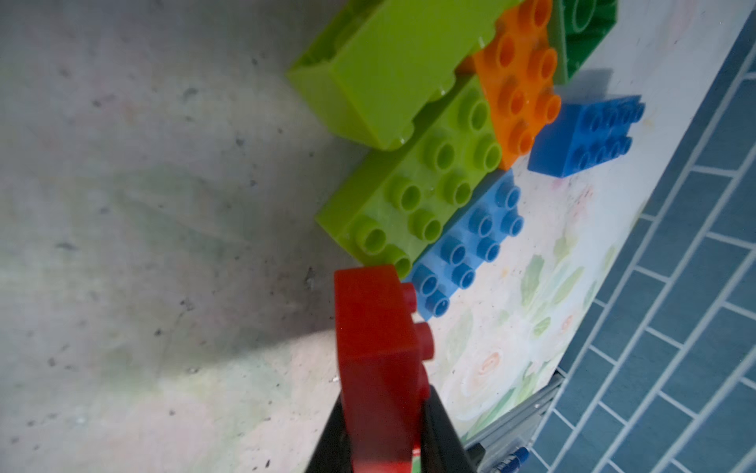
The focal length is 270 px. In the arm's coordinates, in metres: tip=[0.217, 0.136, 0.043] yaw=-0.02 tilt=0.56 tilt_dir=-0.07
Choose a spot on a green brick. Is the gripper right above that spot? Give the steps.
Green brick: at (387, 214)
Where the gripper would land: (383, 396)
Error right in the picture ≈ 0.010 m
Error up in the picture ≈ 0.058 m
Picture right, in the arm's axes = (cos(yaw), sin(yaw)) = (cos(-0.02), sin(-0.02)) = (1.000, -0.020)
Picture up, in the arm's axes = (-sin(yaw), cos(yaw)) = (0.020, 1.000)
Move = error right × picture right + error up × picture up = 0.010 × (1.000, -0.020) + 0.058 × (0.020, 1.000) = (0.011, 0.058) m
Target = tip + move = (0.217, 0.136) + (0.011, 0.058) = (0.228, 0.194) m
Length of the move = √(0.011² + 0.058²) = 0.059 m
Lined up (within 0.02 m)? 0.059 ≥ 0.02, so no
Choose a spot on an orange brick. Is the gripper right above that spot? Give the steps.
Orange brick: at (516, 64)
Where the gripper would land: (383, 396)
Error right in the picture ≈ 0.059 m
Error up in the picture ≈ 0.097 m
Picture right, in the arm's axes = (cos(yaw), sin(yaw)) = (cos(-0.02), sin(-0.02)) = (1.000, -0.020)
Picture up, in the arm's axes = (-sin(yaw), cos(yaw)) = (0.020, 1.000)
Move = error right × picture right + error up × picture up = 0.059 × (1.000, -0.020) + 0.097 × (0.020, 1.000) = (0.061, 0.096) m
Target = tip + move = (0.217, 0.136) + (0.061, 0.096) = (0.278, 0.232) m
Length of the move = √(0.061² + 0.096²) = 0.114 m
Lined up (within 0.02 m)? 0.114 ≥ 0.02, so no
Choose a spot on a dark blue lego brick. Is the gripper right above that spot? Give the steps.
Dark blue lego brick: at (586, 138)
Where the gripper would land: (383, 396)
Error right in the picture ≈ 0.132 m
Error up in the picture ≈ 0.071 m
Picture right, in the arm's axes = (cos(yaw), sin(yaw)) = (cos(-0.02), sin(-0.02)) = (1.000, -0.020)
Picture up, in the arm's axes = (-sin(yaw), cos(yaw)) = (0.020, 1.000)
Move = error right × picture right + error up × picture up = 0.132 × (1.000, -0.020) + 0.071 × (0.020, 1.000) = (0.133, 0.068) m
Target = tip + move = (0.217, 0.136) + (0.133, 0.068) = (0.350, 0.204) m
Length of the move = √(0.133² + 0.068²) = 0.149 m
Lined up (within 0.02 m)? 0.149 ≥ 0.02, so no
